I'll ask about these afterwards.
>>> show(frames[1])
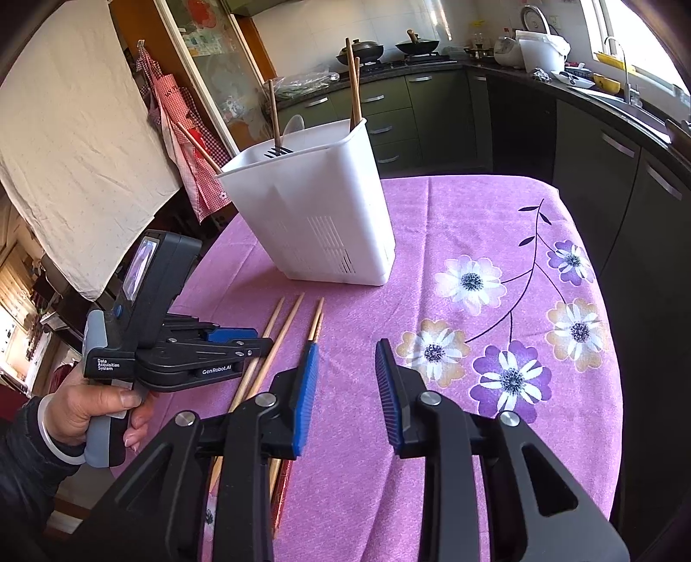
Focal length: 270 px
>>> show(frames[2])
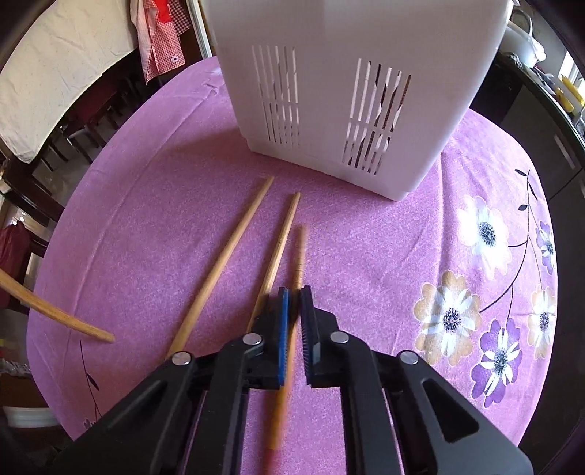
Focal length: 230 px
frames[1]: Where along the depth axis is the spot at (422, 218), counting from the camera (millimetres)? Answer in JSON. {"result_mm": 324}
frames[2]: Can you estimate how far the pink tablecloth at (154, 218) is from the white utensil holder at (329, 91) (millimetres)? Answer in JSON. {"result_mm": 153}
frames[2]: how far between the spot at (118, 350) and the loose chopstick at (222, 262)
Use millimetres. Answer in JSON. {"result_mm": 113}
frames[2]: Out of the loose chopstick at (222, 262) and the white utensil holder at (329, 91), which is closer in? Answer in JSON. {"result": "white utensil holder"}
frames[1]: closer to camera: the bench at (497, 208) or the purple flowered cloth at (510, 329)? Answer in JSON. {"result": "purple flowered cloth"}
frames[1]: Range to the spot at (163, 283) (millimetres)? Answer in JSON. {"result_mm": 139}
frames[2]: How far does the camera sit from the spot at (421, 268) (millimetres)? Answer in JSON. {"result_mm": 129}
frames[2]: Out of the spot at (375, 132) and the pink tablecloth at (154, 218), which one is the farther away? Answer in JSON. {"result": "pink tablecloth at (154, 218)"}
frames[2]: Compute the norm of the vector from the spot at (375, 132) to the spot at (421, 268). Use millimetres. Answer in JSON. {"result_mm": 89}
